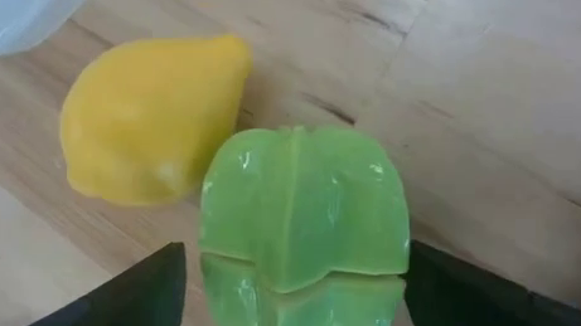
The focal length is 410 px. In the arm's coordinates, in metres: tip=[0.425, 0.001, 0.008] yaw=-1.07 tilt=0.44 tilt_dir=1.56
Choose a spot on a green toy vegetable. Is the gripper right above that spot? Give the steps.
Green toy vegetable: at (305, 232)
Where the gripper would land: (295, 255)
Error right in the picture ≈ 0.009 m
Error up in the picture ≈ 0.012 m
Picture right, in the arm's axes = (cos(yaw), sin(yaw)) = (cos(-1.07), sin(-1.07)) = (0.480, -0.877)
Picture up, in the arm's axes = (-sin(yaw), cos(yaw)) = (0.877, 0.480)
Move = error right × picture right + error up × picture up = 0.009 × (0.480, -0.877) + 0.012 × (0.877, 0.480) = (0.015, -0.002) m
New position = tip + move = (0.425, 0.001) + (0.015, -0.002) = (0.440, -0.001) m
Distance to move = √(0.015² + (-0.002)²) = 0.015 m
Lined up (within 0.02 m)? 0.015 < 0.02, so yes
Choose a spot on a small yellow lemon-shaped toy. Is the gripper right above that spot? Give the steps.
Small yellow lemon-shaped toy: at (150, 106)
Where the gripper would land: (295, 255)
Error right in the picture ≈ -0.030 m
Error up in the picture ≈ 0.038 m
Picture right, in the arm's axes = (cos(yaw), sin(yaw)) = (cos(-1.07), sin(-1.07)) = (0.480, -0.877)
Picture up, in the arm's axes = (-sin(yaw), cos(yaw)) = (0.877, 0.480)
Move = error right × picture right + error up × picture up = -0.030 × (0.480, -0.877) + 0.038 × (0.877, 0.480) = (0.019, 0.045) m
New position = tip + move = (0.425, 0.001) + (0.019, 0.045) = (0.444, 0.046) m
Distance to move = √(0.019² + 0.045²) = 0.049 m
Lined up (within 0.02 m)? 0.049 ≥ 0.02, so no
